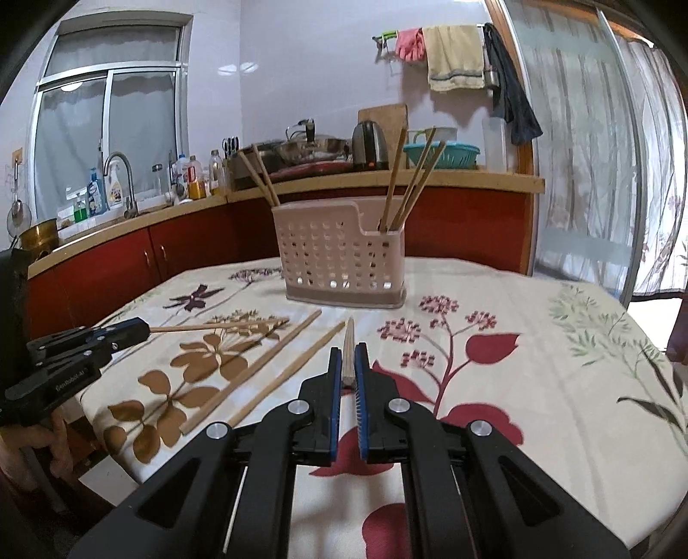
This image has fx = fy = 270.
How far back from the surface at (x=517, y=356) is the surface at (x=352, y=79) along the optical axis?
About 81.5 centimetres.
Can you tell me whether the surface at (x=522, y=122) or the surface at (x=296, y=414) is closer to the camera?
The surface at (x=296, y=414).
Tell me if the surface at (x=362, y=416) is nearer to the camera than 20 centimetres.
Yes.
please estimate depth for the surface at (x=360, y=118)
About 110.9 centimetres.
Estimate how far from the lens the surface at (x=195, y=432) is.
About 17.8 centimetres.
